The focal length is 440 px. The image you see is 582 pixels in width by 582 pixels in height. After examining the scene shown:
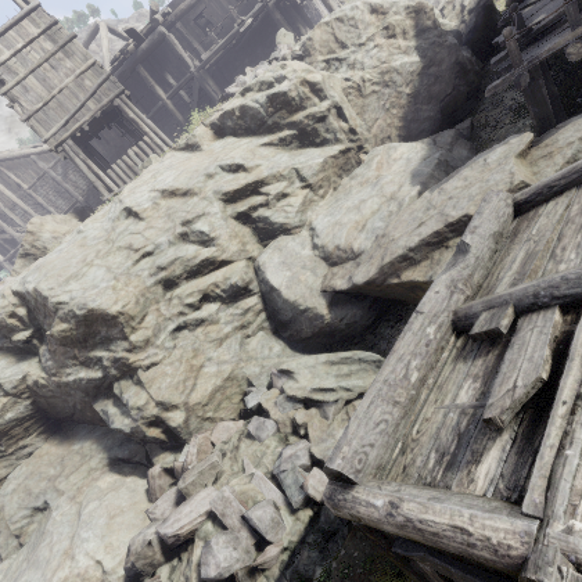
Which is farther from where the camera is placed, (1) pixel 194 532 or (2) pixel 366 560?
(1) pixel 194 532

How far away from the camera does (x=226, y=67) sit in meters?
25.4

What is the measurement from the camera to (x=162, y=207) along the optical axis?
42.7ft

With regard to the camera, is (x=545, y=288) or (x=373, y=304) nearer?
(x=545, y=288)

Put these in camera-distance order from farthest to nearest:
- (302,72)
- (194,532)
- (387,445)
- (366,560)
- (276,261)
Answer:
(302,72) → (276,261) → (194,532) → (366,560) → (387,445)

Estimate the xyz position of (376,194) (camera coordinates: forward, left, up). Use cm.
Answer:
(1210, -238, 260)

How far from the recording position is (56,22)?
1808 cm

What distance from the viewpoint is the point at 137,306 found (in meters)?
11.5

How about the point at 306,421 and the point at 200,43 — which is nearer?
the point at 306,421

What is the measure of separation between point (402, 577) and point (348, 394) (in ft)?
12.4

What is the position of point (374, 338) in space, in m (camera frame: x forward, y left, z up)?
(10.68, -2.09, -1.19)

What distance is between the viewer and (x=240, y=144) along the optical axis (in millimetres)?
14332

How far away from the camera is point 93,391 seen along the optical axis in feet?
40.4

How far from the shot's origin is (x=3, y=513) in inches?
515

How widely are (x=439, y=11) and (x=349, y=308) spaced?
60.8 feet

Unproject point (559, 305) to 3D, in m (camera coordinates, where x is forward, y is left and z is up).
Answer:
(3.75, -2.41, -0.13)

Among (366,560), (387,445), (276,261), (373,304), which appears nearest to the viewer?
(387,445)

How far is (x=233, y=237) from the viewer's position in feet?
41.4

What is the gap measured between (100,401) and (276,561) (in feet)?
23.0

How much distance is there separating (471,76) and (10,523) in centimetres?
2100

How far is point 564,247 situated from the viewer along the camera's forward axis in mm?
4426

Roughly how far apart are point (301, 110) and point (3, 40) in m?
11.9

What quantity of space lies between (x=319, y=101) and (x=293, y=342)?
25.5 ft
